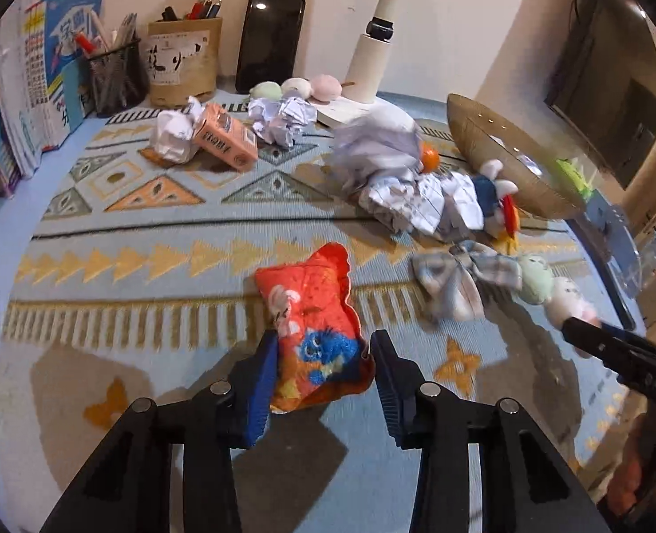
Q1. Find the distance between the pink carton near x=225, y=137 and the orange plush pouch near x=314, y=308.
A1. 14.8cm.

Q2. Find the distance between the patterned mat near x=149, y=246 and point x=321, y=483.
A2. 17.1cm.

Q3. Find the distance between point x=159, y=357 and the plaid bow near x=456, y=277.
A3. 18.3cm.

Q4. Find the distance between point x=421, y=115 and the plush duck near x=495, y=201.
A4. 30.1cm.

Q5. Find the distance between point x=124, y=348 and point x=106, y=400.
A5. 3.2cm.

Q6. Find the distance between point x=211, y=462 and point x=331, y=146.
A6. 27.9cm.

